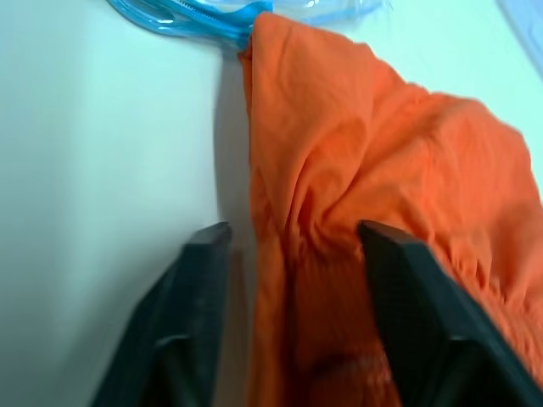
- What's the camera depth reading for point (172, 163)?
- Close to 12.2 centimeters.
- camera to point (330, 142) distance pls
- Estimated at 11.3 centimeters.
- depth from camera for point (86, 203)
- Roughly 10.3 centimeters.
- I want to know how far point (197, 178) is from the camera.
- 12.4 centimeters.
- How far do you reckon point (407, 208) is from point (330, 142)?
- They're about 3.8 centimeters apart.
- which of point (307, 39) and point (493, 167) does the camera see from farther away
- Looks like point (493, 167).
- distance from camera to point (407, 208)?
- 12.0 centimeters.
